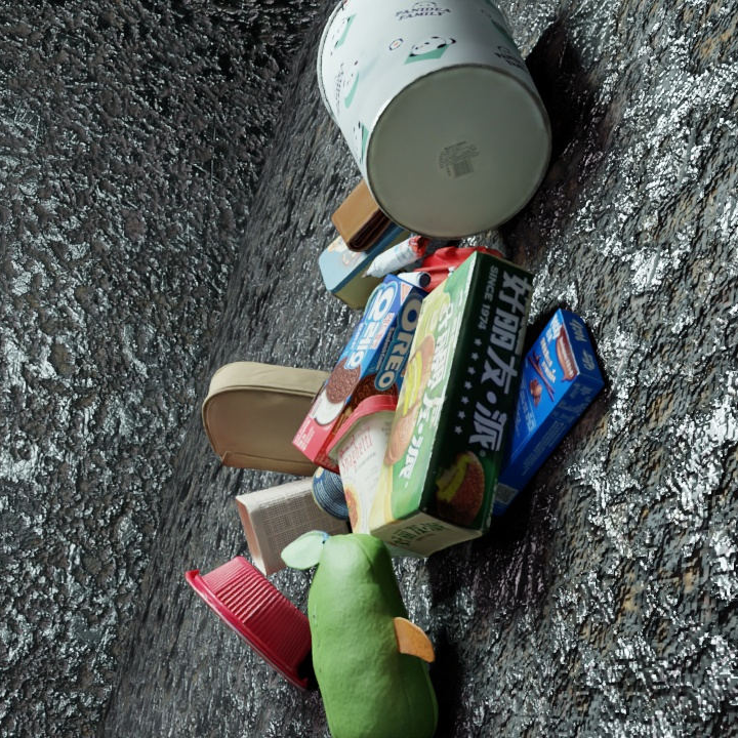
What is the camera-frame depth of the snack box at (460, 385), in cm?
79.6
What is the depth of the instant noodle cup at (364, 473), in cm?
88.0
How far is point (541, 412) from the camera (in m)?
0.745
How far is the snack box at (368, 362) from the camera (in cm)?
96.1
